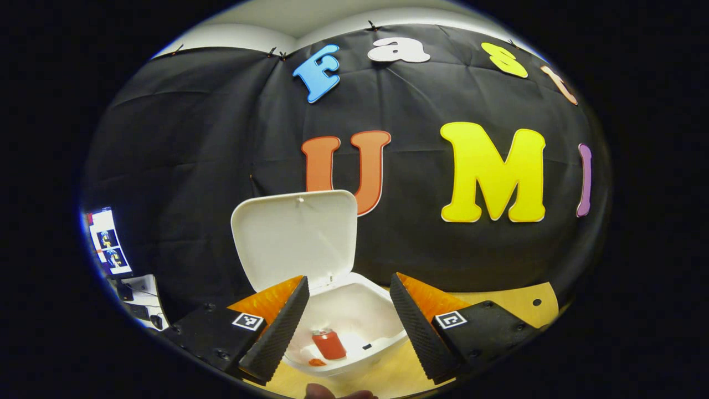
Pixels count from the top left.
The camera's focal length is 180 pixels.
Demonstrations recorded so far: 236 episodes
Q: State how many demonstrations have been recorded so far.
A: 236 episodes
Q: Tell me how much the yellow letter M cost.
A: The photo doesn't show what the yellow M cost, so I can't tell.
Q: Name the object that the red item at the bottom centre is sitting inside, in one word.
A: Container
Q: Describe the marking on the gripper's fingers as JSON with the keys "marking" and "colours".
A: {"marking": "square fiducial tag", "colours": ["black", "white"]}
Q: Is the spot at pixel (344, 288) less than 40 centimeters out from the lens? Return a boolean.
A: True
Q: Tell me whether the point at (383, 308) is closer to the camera than the spot at pixel (247, 129). Return a boolean.
A: True
